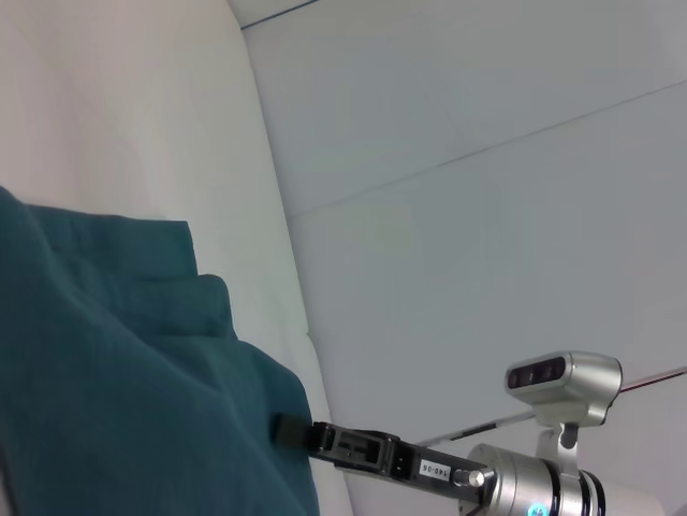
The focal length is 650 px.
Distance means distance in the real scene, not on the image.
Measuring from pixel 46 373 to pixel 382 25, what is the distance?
0.902m

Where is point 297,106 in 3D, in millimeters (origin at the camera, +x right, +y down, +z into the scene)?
(-61, -250, 1052)

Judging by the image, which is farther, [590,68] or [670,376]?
[590,68]

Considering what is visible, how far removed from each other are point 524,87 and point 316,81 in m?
0.326

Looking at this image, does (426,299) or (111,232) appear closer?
(111,232)

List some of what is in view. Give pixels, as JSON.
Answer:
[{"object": "shirt", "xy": [108, 376]}]

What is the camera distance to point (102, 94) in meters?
0.457

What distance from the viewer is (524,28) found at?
977 mm

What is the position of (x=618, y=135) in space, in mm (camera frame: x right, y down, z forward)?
(376, -168, 879)

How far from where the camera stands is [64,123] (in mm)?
388

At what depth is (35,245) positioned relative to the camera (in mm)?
313

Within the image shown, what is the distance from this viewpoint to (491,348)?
32.86 inches

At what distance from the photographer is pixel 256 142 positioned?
0.941 m

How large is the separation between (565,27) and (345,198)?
40.2 cm

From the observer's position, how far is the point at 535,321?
830mm

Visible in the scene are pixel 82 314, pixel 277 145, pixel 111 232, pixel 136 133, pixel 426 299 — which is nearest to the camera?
pixel 82 314

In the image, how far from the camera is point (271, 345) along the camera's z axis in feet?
2.227

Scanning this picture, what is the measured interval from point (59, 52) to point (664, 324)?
706mm
